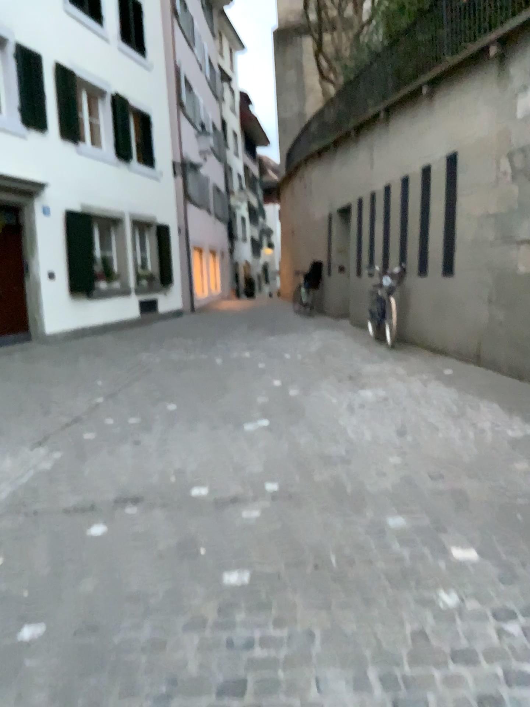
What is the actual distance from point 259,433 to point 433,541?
2.14m

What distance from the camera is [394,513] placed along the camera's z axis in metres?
3.00

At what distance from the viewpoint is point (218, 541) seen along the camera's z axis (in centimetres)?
287

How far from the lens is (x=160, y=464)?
4.11m

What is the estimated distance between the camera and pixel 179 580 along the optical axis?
253cm

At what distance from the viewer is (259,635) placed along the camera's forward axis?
2.10 metres

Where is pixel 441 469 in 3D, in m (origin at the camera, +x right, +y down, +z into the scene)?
(1.06, 0.74, 3.55)

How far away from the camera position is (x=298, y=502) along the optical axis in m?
3.25

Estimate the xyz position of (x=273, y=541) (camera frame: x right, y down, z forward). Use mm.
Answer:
(45, 927, 2822)

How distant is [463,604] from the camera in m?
2.17

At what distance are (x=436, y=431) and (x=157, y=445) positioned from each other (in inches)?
82.2

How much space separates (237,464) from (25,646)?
1.96m

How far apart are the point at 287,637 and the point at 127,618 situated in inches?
24.9

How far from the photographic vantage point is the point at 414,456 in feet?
12.6

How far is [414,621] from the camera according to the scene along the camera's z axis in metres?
2.10

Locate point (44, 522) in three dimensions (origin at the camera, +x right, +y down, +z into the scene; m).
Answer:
(-1.22, 0.98, 3.29)

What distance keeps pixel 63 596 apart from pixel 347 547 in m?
1.24
